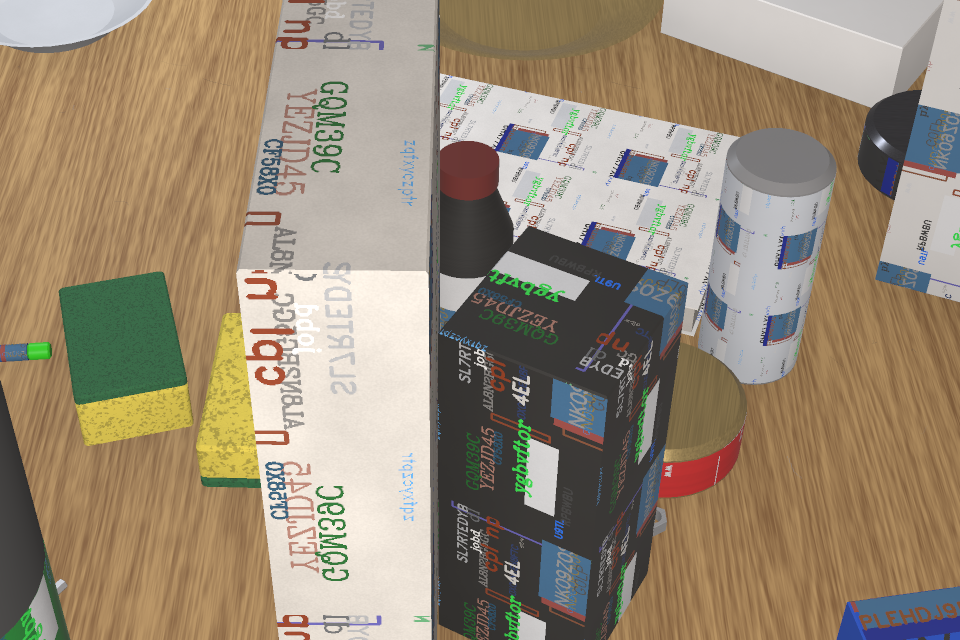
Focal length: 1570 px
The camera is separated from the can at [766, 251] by 76.4 cm.
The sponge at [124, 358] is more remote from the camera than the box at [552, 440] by 19.1 cm.
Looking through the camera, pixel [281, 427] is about 47.4 cm away.
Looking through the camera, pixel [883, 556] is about 74.7 cm away.
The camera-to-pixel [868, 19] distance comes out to 100.7 cm.
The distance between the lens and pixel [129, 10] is 107.1 cm.
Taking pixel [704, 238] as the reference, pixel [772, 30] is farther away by 14.2 cm.
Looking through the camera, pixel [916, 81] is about 104.5 cm away.
